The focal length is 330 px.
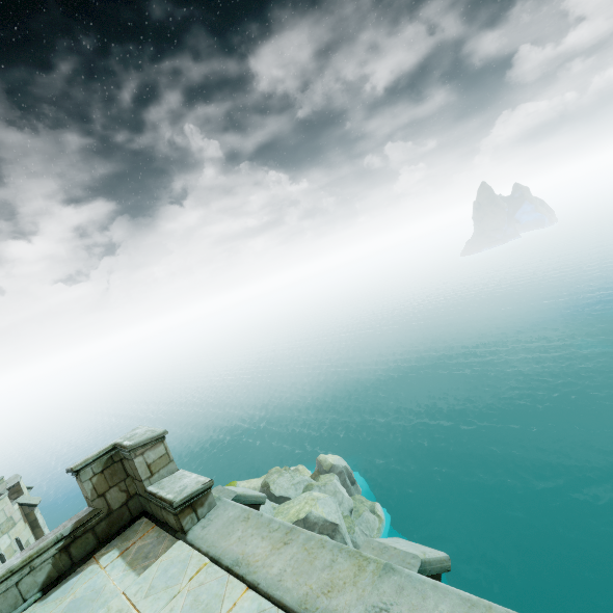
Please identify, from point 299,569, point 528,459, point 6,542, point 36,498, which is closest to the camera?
point 299,569

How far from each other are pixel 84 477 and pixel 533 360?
73.3 metres

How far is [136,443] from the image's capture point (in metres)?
5.53

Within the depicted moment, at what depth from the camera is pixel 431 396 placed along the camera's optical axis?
65.5 m

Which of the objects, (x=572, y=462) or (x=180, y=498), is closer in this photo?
(x=180, y=498)

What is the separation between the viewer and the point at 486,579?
105 feet

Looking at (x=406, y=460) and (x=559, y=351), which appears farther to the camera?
(x=559, y=351)

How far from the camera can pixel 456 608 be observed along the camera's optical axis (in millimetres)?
2771

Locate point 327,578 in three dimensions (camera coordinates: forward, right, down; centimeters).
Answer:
(343, 21, 279)

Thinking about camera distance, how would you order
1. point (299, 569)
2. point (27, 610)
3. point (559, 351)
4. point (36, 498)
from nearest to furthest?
point (299, 569) < point (27, 610) < point (36, 498) < point (559, 351)

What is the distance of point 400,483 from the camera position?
42619 mm

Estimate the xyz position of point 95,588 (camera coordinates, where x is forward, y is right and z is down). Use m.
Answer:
(4.55, -2.90, 3.87)

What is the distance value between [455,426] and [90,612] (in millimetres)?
51875

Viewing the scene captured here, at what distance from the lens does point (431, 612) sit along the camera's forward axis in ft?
9.20

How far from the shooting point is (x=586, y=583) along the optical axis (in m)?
33.2

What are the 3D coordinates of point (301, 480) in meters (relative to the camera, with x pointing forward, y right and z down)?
(29.34, -0.45, 15.34)

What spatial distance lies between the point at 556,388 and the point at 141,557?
6329 centimetres

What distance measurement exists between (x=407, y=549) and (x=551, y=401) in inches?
2371

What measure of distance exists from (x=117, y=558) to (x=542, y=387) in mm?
63412

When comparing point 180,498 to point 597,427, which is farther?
point 597,427

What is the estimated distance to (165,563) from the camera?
4510 mm

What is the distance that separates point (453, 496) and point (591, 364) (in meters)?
32.7

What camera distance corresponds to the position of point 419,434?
1968 inches
